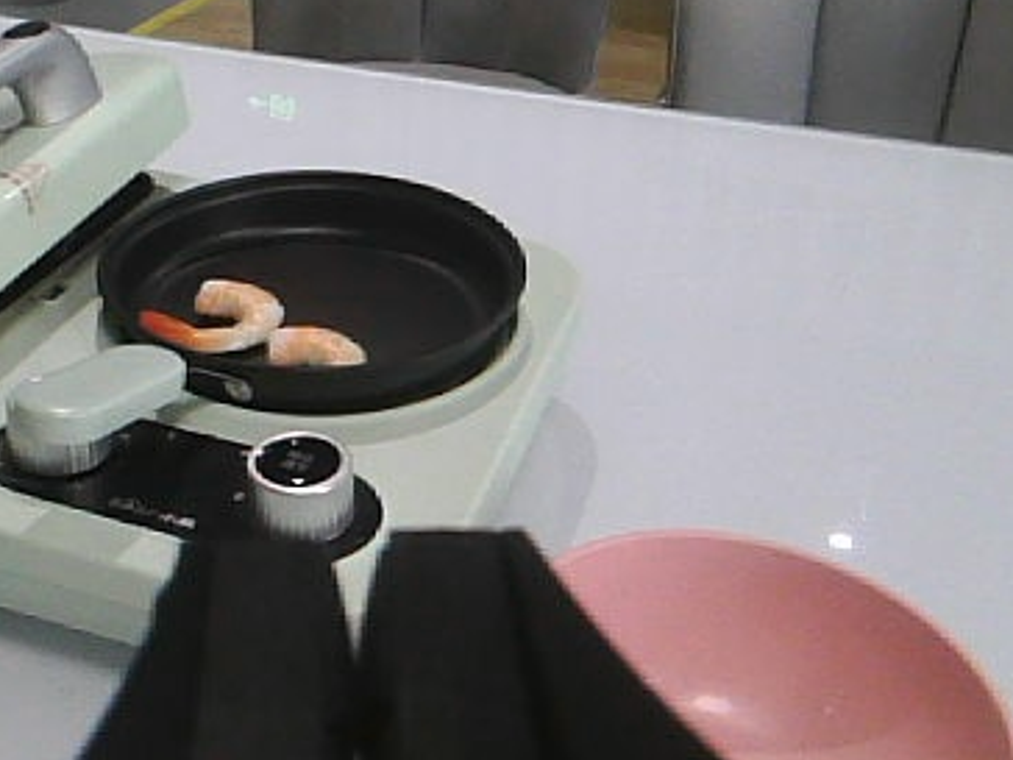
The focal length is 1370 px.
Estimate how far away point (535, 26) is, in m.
1.76
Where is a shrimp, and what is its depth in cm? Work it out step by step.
Location: (321, 349)
Edge pixels: (268, 346), (360, 346)
Span in the image = 360 - 268 = 92 px
Real span: about 3.3 cm
Distance = focal length * real span / span in the image = 1370 * 3.3 / 92 = 49.1 cm
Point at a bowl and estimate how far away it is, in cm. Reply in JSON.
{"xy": [816, 683], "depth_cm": 39.3}
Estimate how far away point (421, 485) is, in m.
0.43
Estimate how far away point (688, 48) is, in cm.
122.2
